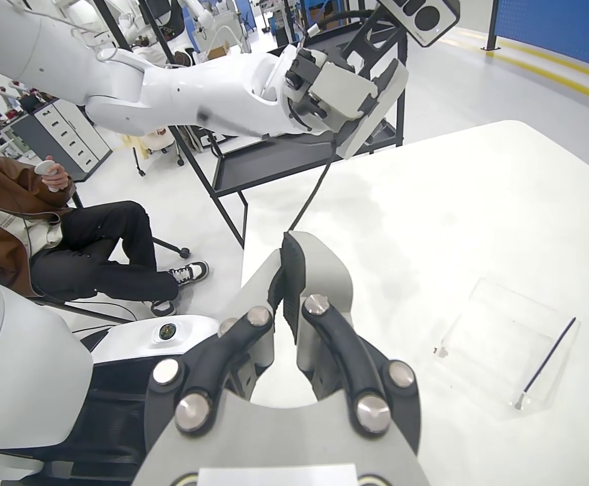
What's the camera's distance to the surface at (424, 378) in cm? No need to be exact. Around 25 cm.
Using depth, how far is the surface at (112, 458) from the surface at (424, 378) in cm? No need to be exact. Somewhere around 69 cm.
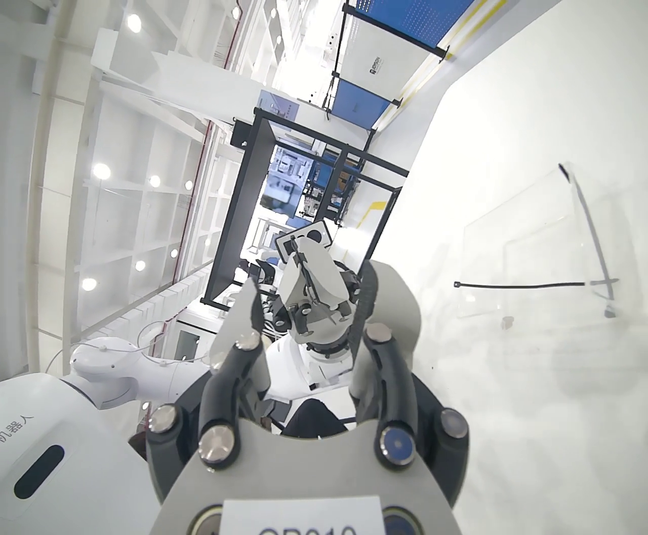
What's the camera's distance to the surface at (576, 299) in cm? No need to be exact. Around 15 cm.
Using depth, how far is the surface at (576, 299) from the surface at (429, 236) in cm? No need to be exact. Somewhere around 23 cm.
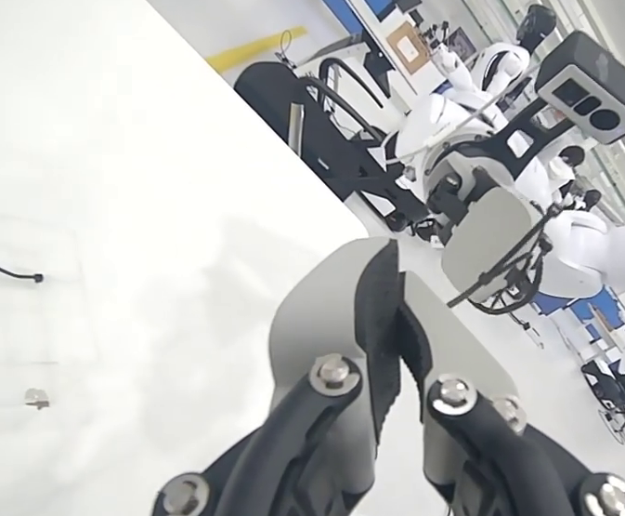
What's the camera's distance to the surface at (603, 346) in cm? No need to be exact. Around 475 cm.
Using depth, how far is the surface at (473, 155) from the surface at (240, 150) in cm? No need to be exact. Somewhere around 38 cm.
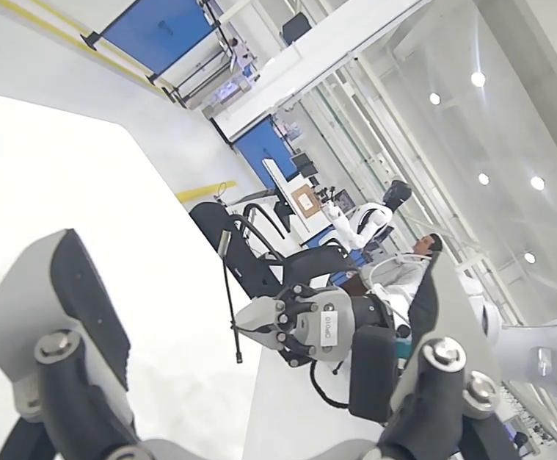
What's the camera's distance to the surface at (219, 83) in cm? No need to be exact. Around 503 cm.
Using depth, how far is the surface at (101, 29) from the surface at (426, 215) in cm? No need to be exact. Somewhere around 517 cm.
